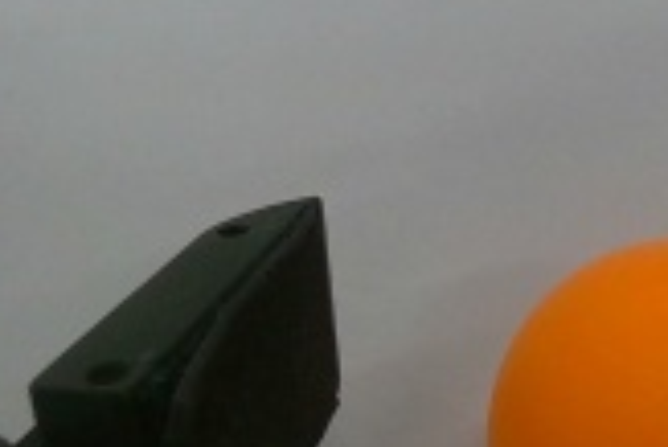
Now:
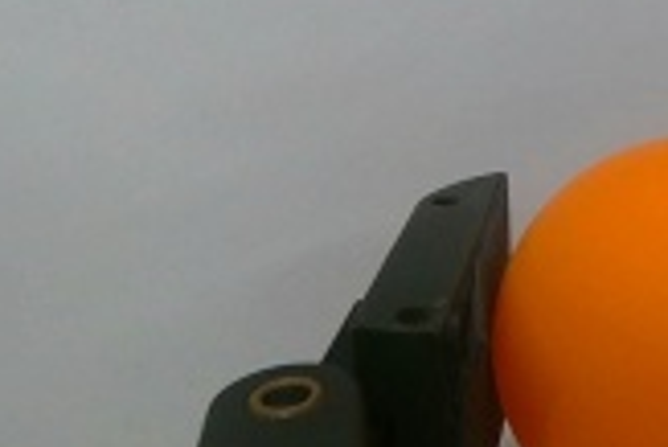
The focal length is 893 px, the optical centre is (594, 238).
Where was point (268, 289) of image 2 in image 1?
[371, 276]
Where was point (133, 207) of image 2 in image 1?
[224, 173]
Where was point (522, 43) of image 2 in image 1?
[650, 32]
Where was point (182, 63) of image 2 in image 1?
[282, 22]
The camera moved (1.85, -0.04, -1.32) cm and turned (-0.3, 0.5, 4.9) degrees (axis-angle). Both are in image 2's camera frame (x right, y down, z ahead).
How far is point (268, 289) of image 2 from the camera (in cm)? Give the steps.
Match in image 1: (371, 276)
Lens distortion: small
Corrected for the turn = (371, 276) rotated by (0.3, -0.5, -4.9) degrees = (367, 291)
Shift in x = 367 − 268 = 99 px
Pixels from centre = 367 − 594 = -227 px
Depth = (focal length × move right − pixels from centre × move ahead) / shift = (893 × 1.85 − (-227) × (-1.32)) / 99 = (1652.05 − 299.64) / 99 = 1352.41 / 99 = 13.7 cm
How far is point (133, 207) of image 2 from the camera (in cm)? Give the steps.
Match in image 1: (224, 173)
Lens distortion: small
Corrected for the turn = (224, 173) rotated by (0.3, -0.5, -4.9) degrees = (210, 200)
Shift in x = 210 − 133 = 77 px
Pixels from centre = 210 − 594 = -384 px
Depth = (focal length × move right − pixels from centre × move ahead) / shift = (893 × 1.85 − (-384) × (-1.32)) / 77 = (1652.05 − 506.88) / 77 = 1145.17 / 77 = 14.9 cm
